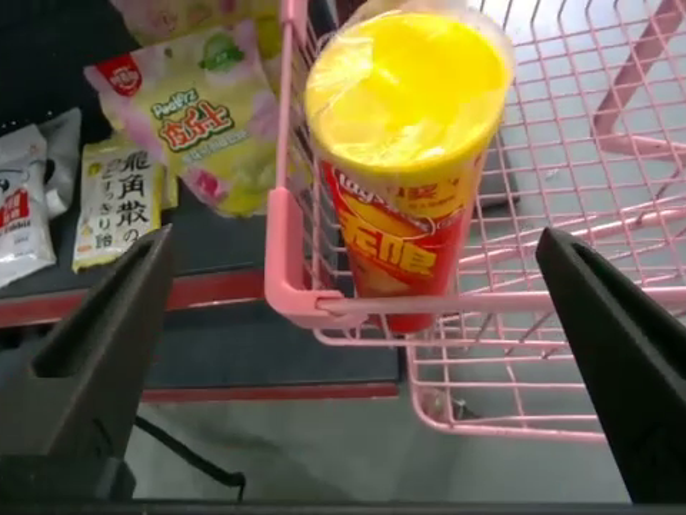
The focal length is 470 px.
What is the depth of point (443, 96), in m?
0.15
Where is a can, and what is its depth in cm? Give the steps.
Position in the image: (409, 80)
Edges: (320, 154), (485, 154)
Size in pixels = 485 - 320 = 165 px
Actual size ~ 5.5 cm
Depth = focal length * actual size / size in pixels = 470 * 5.5 / 165 = 15.7 cm
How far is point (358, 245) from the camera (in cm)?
23.1
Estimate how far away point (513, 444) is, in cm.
81.9
